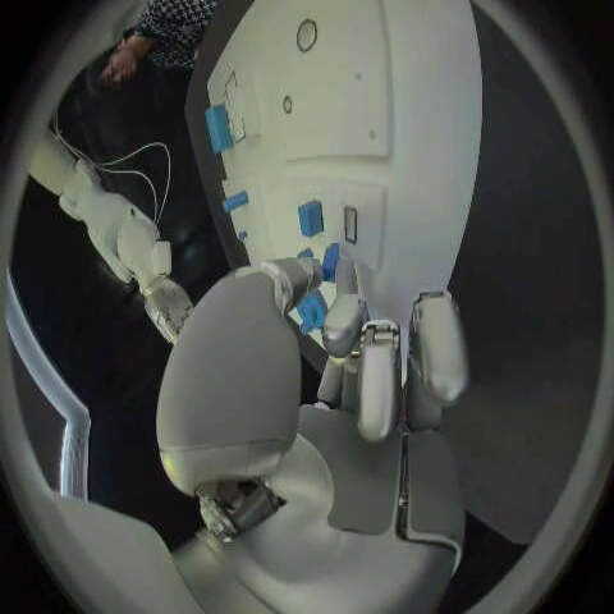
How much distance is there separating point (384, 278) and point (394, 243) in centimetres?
2.7

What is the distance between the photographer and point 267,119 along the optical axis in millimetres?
139

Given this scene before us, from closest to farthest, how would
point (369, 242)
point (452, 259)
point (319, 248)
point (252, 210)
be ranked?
point (452, 259) → point (369, 242) → point (319, 248) → point (252, 210)

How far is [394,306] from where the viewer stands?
0.136 metres

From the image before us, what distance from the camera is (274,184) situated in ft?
0.599

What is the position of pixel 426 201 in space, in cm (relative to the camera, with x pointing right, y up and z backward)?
(6.9, 5.0, -8.2)

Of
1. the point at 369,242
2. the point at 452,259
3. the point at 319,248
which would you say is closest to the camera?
the point at 452,259

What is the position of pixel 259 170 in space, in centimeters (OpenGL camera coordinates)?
(-6.6, 14.2, -19.3)

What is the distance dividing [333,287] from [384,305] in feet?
0.215

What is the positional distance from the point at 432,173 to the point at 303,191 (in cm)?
11.3

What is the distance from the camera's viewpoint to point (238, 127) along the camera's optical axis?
152 millimetres

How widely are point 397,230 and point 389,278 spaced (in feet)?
0.107

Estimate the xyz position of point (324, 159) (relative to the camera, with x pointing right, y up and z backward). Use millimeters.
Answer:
(11, 95, -120)

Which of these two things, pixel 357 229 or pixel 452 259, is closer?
pixel 452 259

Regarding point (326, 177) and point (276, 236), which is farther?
point (276, 236)

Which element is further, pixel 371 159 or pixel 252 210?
pixel 252 210

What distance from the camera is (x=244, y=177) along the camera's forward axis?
226mm

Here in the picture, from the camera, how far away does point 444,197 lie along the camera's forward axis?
2.87 inches

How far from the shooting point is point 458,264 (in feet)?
0.269

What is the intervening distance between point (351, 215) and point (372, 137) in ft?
0.165

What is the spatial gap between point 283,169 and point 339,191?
0.252 ft

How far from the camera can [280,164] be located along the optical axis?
159 millimetres

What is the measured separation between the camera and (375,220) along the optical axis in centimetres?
11.1
